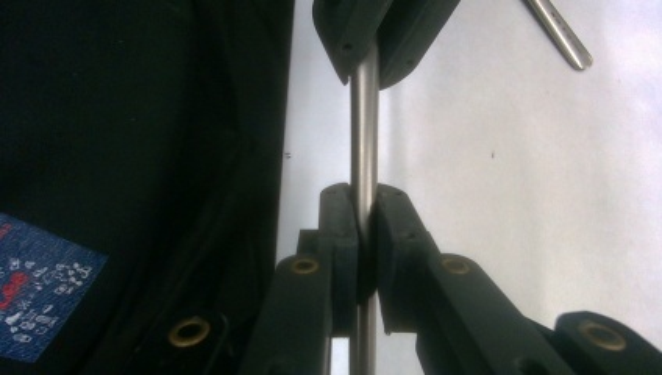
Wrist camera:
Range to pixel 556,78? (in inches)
Approx. 7.5 inches

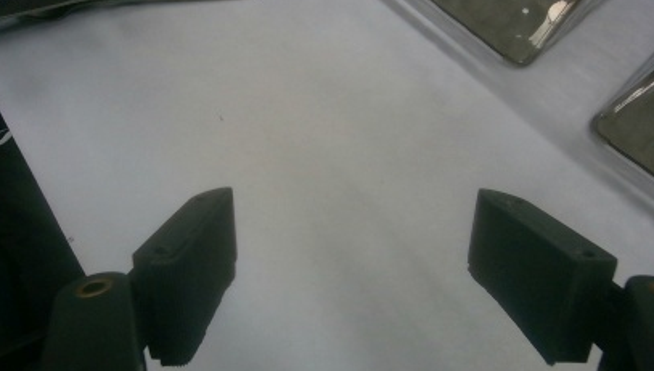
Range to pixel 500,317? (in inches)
Approx. 6.7 inches

